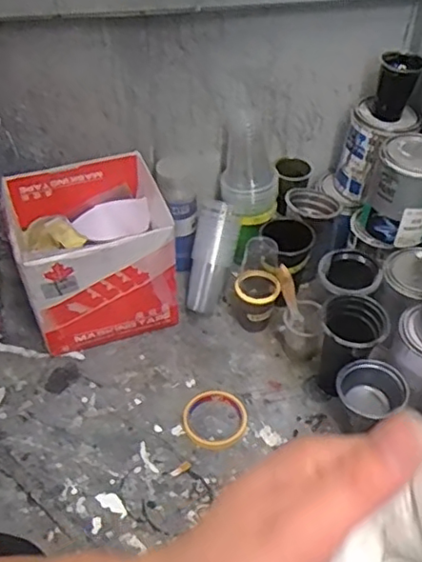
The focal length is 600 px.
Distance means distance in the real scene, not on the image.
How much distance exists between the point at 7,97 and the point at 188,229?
336mm

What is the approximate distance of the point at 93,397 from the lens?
0.91 metres

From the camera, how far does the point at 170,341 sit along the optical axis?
3.223ft

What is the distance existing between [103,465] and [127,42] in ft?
1.94

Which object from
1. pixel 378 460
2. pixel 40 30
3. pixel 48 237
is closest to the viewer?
pixel 378 460

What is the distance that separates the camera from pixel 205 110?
38.80 inches

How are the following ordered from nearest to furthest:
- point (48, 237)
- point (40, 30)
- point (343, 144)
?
point (40, 30) < point (48, 237) < point (343, 144)

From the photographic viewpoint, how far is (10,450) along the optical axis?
2.759 ft

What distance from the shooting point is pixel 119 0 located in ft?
2.70

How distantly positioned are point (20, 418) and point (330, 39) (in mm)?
724

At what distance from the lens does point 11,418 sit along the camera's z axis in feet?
2.91

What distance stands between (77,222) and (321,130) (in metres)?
0.44

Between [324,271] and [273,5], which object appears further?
[324,271]

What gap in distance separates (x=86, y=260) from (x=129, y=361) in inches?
7.68

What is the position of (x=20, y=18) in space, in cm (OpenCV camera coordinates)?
(-24.3, -33.2, 81.0)

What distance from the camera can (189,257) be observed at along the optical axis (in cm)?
104.2

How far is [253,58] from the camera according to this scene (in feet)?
3.04

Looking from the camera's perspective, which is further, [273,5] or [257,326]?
[257,326]

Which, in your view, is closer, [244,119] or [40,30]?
[40,30]

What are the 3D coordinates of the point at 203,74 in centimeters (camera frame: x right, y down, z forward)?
(-1.1, -30.5, 93.9)

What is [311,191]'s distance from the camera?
41.42 inches

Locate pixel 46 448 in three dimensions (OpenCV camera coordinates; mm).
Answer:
(-238, 241, 848)

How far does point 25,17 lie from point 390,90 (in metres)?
0.52
